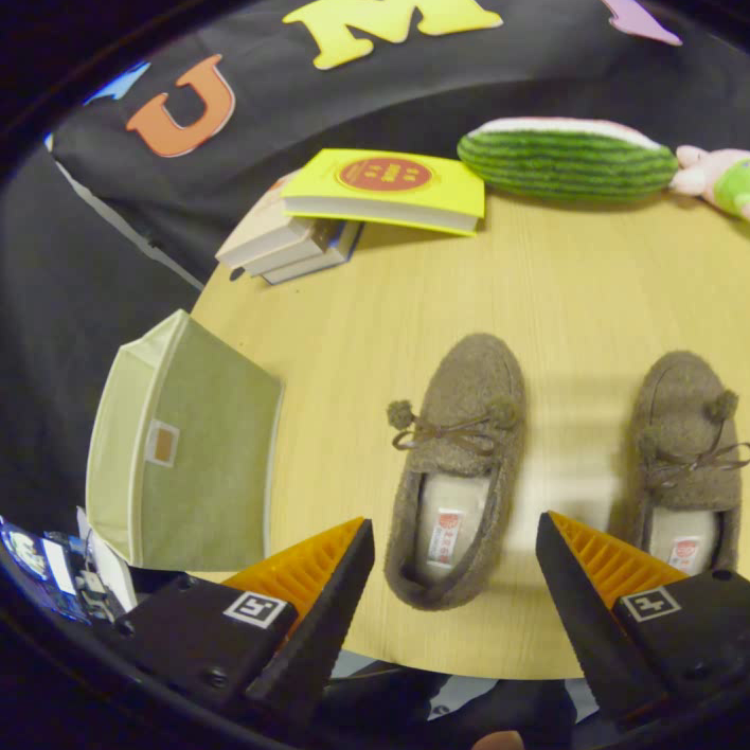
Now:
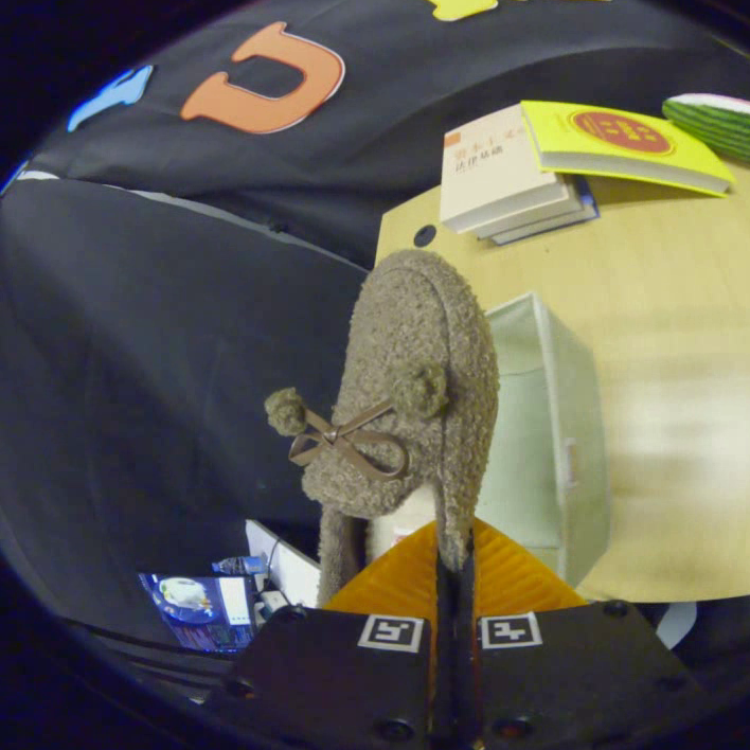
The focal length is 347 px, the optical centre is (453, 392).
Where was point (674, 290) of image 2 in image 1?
[365, 329]
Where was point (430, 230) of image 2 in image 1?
[241, 266]
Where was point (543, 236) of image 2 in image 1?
[304, 278]
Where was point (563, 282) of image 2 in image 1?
[290, 319]
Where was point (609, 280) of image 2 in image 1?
[320, 319]
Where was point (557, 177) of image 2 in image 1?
[296, 221]
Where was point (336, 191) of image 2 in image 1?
[202, 219]
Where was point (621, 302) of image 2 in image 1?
[318, 339]
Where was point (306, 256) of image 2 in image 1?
[170, 274]
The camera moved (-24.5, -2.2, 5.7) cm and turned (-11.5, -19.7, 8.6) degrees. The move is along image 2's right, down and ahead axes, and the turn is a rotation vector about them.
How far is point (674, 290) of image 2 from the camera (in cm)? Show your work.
Match in image 1: (365, 329)
Lens distortion: too large to triangulate
Estimated depth ≈ 33.3 cm
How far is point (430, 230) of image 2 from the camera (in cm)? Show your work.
Match in image 1: (241, 266)
Lens distortion: too large to triangulate
Estimated depth ≈ 61.0 cm
